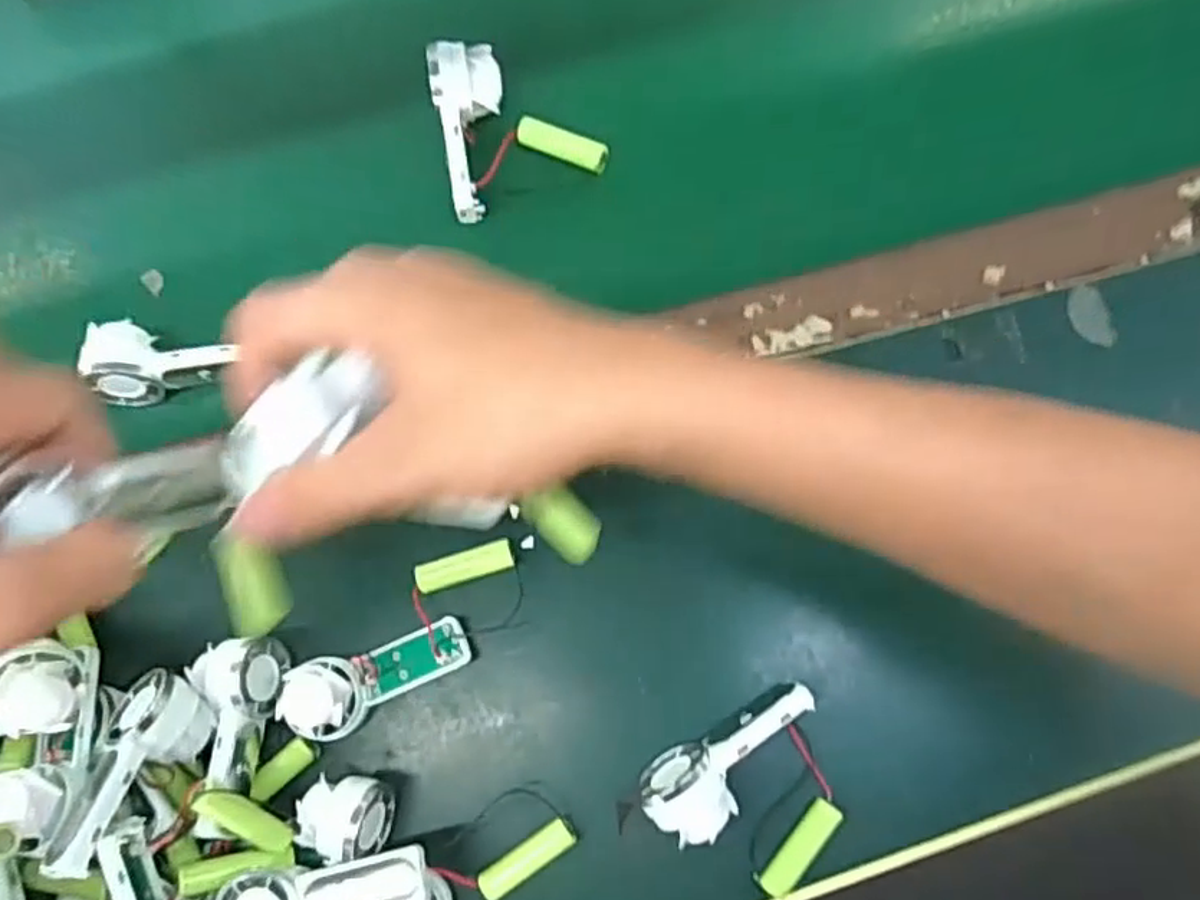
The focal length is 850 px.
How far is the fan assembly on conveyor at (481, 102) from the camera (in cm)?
45.2
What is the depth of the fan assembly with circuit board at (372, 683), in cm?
41.2
